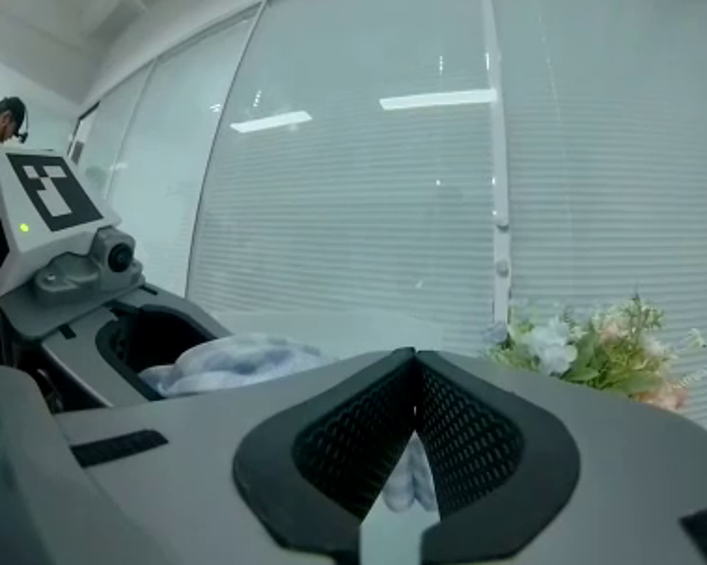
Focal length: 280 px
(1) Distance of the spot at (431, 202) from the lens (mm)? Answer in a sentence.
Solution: The estimated depth of the spot at (431, 202) from the camera is 632 mm.
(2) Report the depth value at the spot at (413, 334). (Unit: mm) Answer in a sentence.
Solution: From the lens, the spot at (413, 334) is about 649 mm away.
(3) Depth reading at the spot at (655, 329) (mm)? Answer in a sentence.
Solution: From the lens, the spot at (655, 329) is about 180 mm away.
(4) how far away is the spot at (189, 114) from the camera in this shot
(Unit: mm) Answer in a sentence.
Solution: The distance between the lens and the spot at (189, 114) is 1039 mm.
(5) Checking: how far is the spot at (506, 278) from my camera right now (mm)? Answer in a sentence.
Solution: Looking through the camera, the spot at (506, 278) is about 562 mm away.
